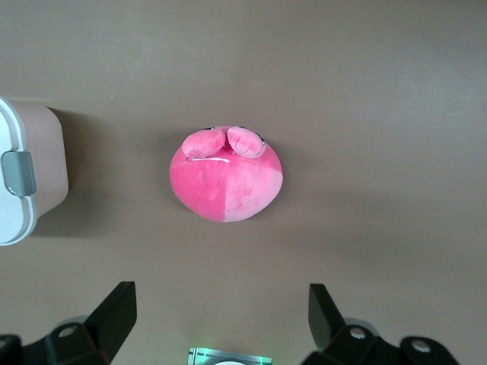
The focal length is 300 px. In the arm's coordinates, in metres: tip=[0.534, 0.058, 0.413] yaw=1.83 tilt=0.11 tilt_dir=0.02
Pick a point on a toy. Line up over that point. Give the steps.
Toy: pixel (225, 172)
Spot straight below the gripper: (241, 181)
Offset right in the image ≈ -0.023 m
Offset up in the image ≈ 0.014 m
Image right, in the arm's axes = (cos(yaw), sin(yaw)) = (cos(1.83), sin(1.83)) = (-0.256, 0.967)
Image up, in the arm's axes = (-sin(yaw), cos(yaw)) = (-0.967, -0.256)
Move = offset right * image right + offset up * image up = -0.023 * (-0.256, 0.967) + 0.014 * (-0.967, -0.256) = (-0.008, -0.026) m
New position = tip + move = (0.534, 0.058) + (-0.008, -0.026) = (0.526, 0.032) m
Length of the move = sqrt((-0.008)^2 + (-0.026)^2) = 0.027 m
Lined up before moving (within 0.02 m)? 0.027 >= 0.02, so no
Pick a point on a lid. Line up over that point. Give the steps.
Lid: pixel (17, 180)
Spot straight below the gripper: (241, 181)
Offset right in the image ≈ -0.317 m
Offset up in the image ≈ 0.010 m
Image right, in the arm's axes = (cos(yaw), sin(yaw)) = (cos(1.83), sin(1.83)) = (-0.256, 0.967)
Image up, in the arm's axes = (-sin(yaw), cos(yaw)) = (-0.967, -0.256)
Move = offset right * image right + offset up * image up = -0.317 * (-0.256, 0.967) + 0.010 * (-0.967, -0.256) = (0.071, -0.309) m
New position = tip + move = (0.534, 0.058) + (0.071, -0.309) = (0.605, -0.251) m
Length of the move = sqrt(0.071^2 + (-0.309)^2) = 0.317 m
Lined up before moving (within 0.02 m)? 0.317 >= 0.02, so no
